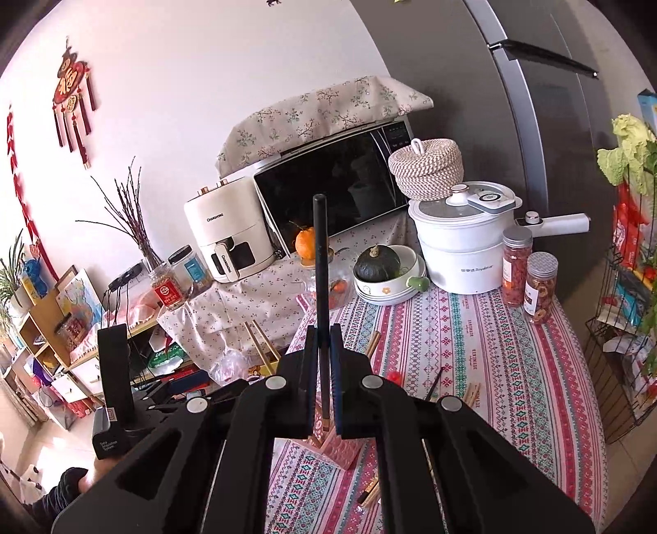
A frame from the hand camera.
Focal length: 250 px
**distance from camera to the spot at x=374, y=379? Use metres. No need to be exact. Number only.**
0.08

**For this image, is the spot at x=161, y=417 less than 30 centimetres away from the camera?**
Yes.

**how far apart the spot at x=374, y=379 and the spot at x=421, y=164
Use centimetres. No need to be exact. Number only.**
46

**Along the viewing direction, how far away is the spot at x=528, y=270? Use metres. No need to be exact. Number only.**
0.31

